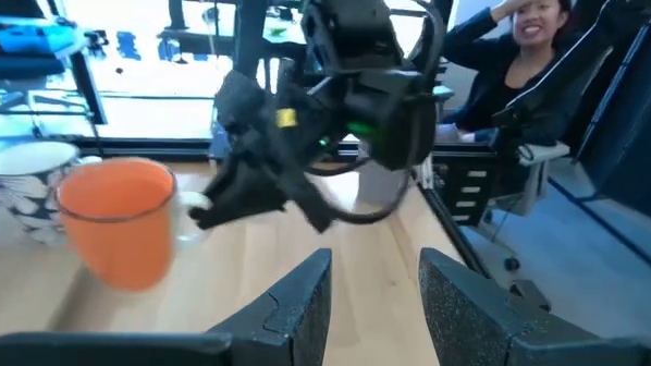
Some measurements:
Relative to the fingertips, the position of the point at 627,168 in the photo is higher.
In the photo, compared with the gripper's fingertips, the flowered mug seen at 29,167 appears higher.
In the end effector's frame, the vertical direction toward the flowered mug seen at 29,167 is down.
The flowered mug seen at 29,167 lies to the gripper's left.
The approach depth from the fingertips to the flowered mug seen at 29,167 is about 0.269 metres.
